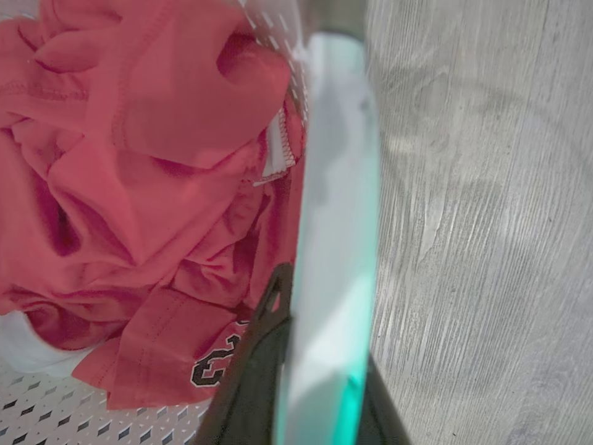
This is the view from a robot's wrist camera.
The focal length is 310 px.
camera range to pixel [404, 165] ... 28.3 centimetres
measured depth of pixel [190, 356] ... 18.2 centimetres
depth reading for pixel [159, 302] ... 18.4 centimetres
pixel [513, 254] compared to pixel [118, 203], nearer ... pixel [118, 203]
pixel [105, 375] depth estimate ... 18.4 centimetres
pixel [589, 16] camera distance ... 23.3 centimetres
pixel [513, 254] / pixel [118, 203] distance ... 31.8 centimetres
